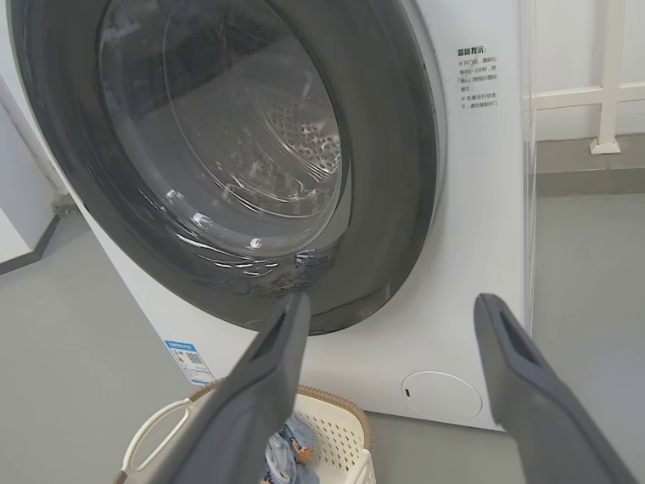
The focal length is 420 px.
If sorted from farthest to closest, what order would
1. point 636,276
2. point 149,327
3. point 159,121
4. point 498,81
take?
point 149,327
point 636,276
point 159,121
point 498,81

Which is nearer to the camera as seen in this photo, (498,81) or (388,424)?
(498,81)

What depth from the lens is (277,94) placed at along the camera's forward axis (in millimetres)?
409

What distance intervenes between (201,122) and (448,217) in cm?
28.7

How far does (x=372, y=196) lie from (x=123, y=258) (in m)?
0.426

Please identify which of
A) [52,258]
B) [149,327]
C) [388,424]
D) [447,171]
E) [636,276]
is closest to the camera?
[447,171]

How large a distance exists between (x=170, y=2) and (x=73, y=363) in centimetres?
82.1

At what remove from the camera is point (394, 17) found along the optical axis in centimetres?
25.0

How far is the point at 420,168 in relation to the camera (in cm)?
29.6

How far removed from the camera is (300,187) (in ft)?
1.519

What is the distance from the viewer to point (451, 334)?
440 mm

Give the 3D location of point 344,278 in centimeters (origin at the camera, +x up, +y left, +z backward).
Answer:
(-3.6, -2.2, -40.2)

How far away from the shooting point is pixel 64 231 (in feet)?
5.621

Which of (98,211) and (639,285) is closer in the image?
(98,211)

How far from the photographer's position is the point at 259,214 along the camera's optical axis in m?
0.502

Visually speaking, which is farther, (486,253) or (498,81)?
(486,253)

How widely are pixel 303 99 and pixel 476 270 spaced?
232mm

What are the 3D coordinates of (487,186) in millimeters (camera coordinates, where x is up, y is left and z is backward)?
(46, -137, -333)

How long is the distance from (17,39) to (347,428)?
53.3 centimetres

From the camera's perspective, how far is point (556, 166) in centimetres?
94.5

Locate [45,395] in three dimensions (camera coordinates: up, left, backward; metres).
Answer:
(-0.300, 0.539, -0.869)

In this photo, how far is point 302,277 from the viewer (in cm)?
43.6

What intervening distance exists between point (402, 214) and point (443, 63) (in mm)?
118
